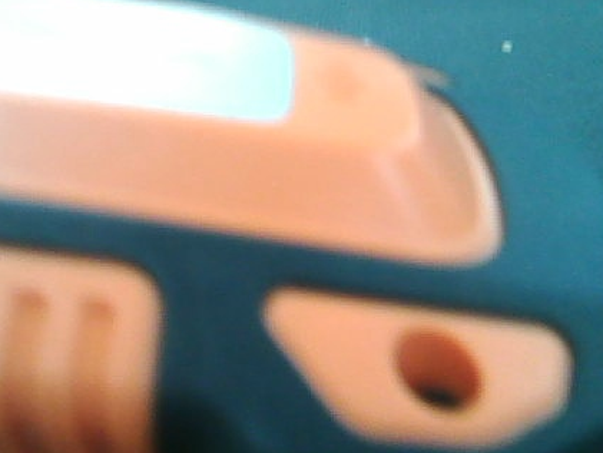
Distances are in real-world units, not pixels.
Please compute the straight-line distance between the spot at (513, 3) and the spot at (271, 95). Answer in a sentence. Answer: The real-world distance between the spot at (513, 3) and the spot at (271, 95) is approximately 52.7 cm.
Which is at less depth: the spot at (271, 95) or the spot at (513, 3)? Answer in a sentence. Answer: Comparing how far the spot at (271, 95) and the spot at (513, 3) are from the camera, the nearer is the spot at (271, 95).
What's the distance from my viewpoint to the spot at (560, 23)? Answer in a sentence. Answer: The photo places the spot at (560, 23) at a depth of 50.1 cm.
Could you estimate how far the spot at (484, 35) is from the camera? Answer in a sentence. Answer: The z-distance from the camera to the spot at (484, 35) is 49.8 cm.
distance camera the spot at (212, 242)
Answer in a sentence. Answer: The camera depth at the spot at (212, 242) is 5.1 cm.
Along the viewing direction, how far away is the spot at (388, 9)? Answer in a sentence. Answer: Seen from the camera, the spot at (388, 9) lies at a depth of 55.8 cm.
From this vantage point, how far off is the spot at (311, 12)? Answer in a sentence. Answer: From where the picture was taken, the spot at (311, 12) is about 57.0 cm away.
